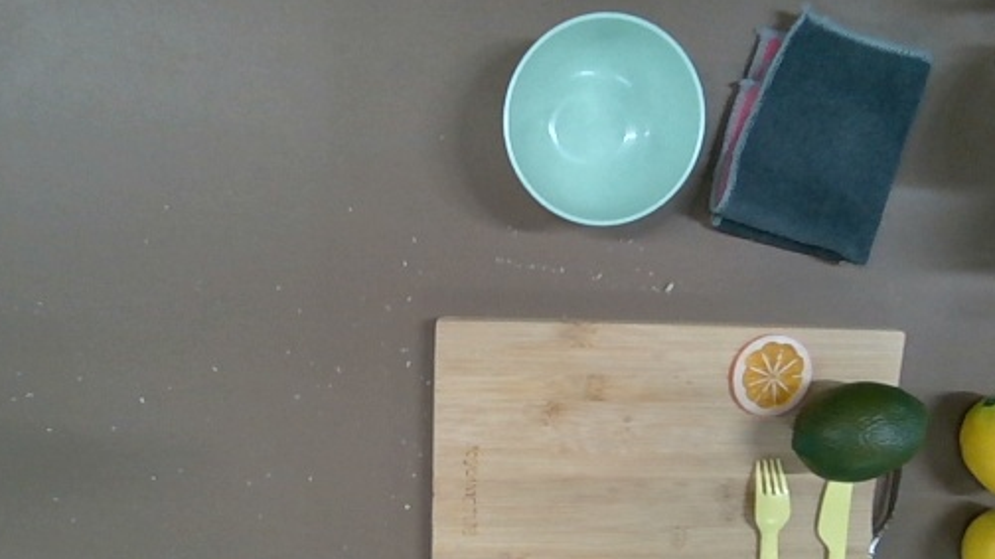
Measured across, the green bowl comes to 121 millimeters.
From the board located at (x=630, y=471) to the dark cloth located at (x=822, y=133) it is 259 millimeters.
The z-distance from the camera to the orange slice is 528 millimeters.
